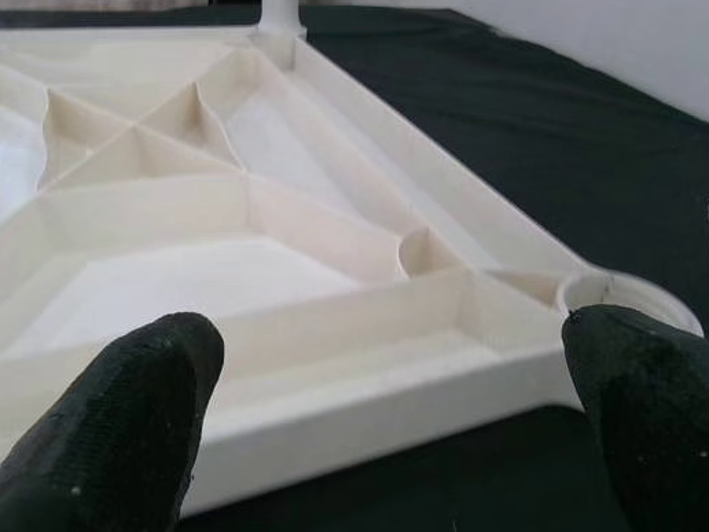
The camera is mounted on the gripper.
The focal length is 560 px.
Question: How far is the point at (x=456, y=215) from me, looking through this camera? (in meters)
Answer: 0.304 meters

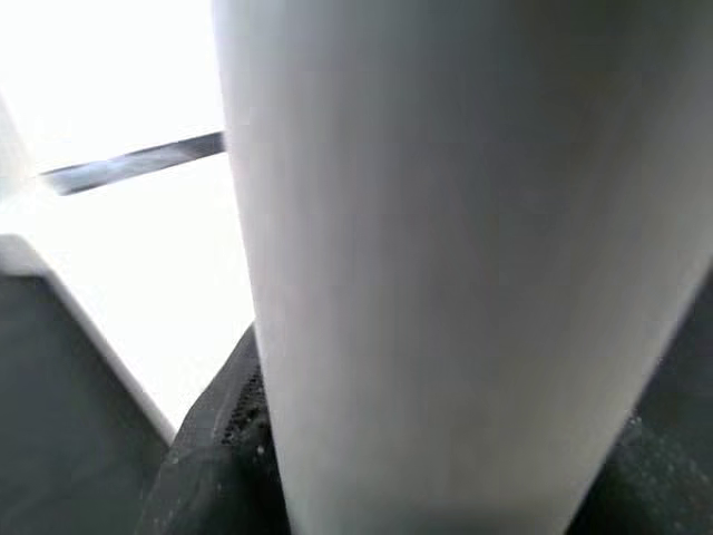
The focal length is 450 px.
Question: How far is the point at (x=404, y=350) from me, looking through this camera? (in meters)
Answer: 0.048 meters

